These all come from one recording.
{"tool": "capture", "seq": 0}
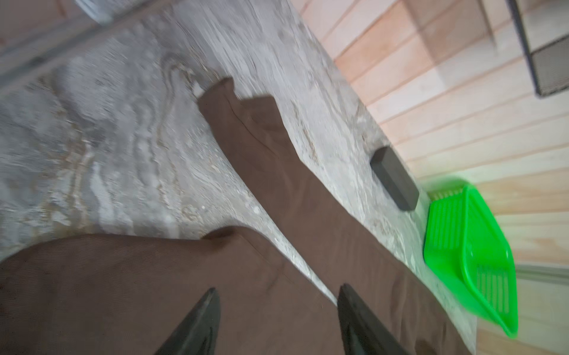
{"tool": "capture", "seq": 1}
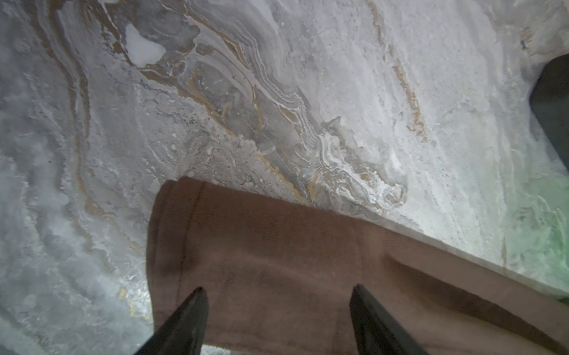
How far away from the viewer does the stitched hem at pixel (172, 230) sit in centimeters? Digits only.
12

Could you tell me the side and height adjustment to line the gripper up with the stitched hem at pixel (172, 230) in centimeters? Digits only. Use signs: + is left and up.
6, 1

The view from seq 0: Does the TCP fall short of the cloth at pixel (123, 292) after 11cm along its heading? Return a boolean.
false

